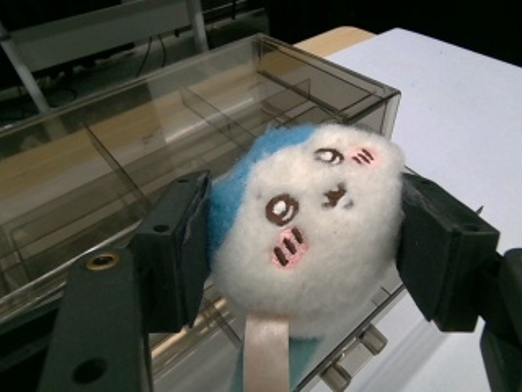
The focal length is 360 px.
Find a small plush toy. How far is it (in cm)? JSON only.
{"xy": [307, 213], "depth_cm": 7.6}
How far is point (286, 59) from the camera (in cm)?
25.9
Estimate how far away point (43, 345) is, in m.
0.064
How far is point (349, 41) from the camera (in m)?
0.537
